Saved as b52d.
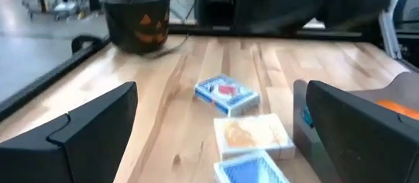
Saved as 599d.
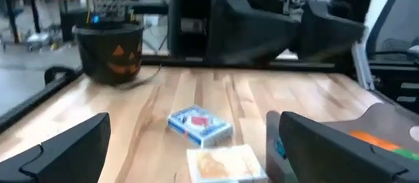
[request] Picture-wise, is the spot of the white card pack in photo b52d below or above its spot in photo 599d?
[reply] Above
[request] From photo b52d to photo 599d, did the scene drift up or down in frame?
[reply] Down
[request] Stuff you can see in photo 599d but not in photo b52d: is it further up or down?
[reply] Up
